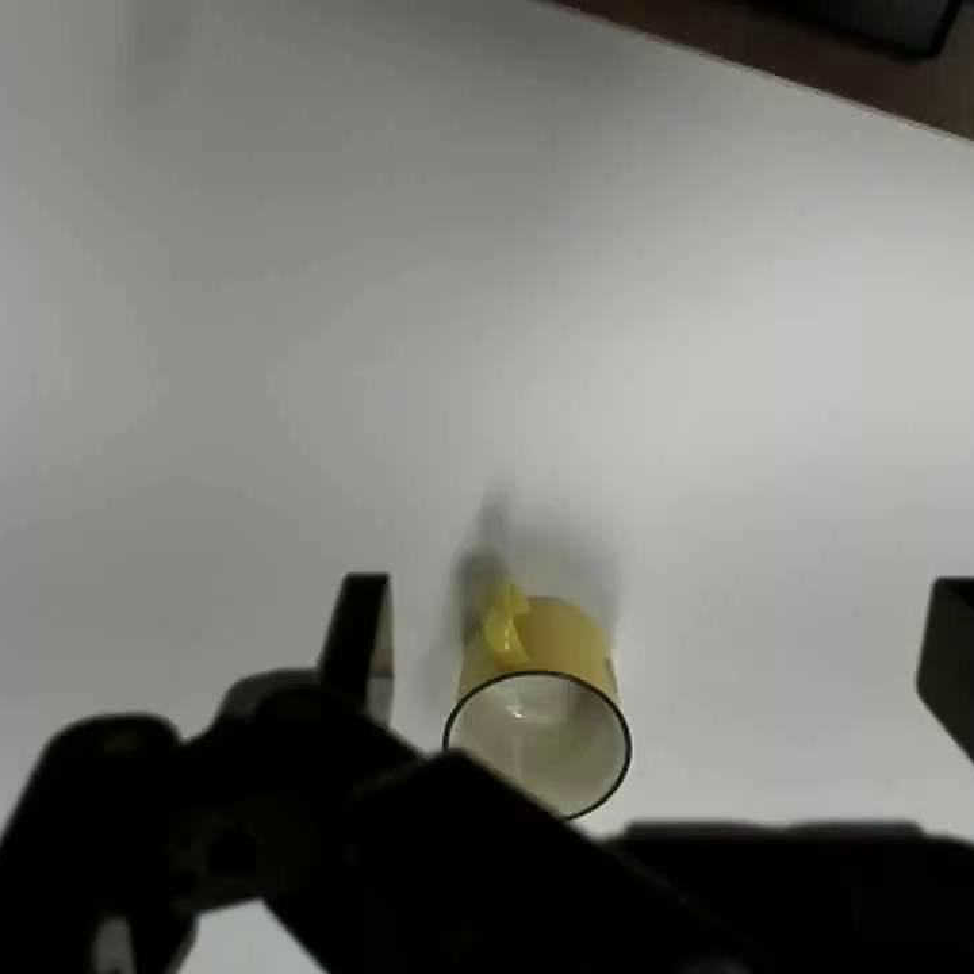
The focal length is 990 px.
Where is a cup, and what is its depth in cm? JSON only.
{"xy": [535, 719], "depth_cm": 58.5}
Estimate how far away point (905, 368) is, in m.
0.505
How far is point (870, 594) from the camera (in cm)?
56.0
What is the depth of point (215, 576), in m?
0.581
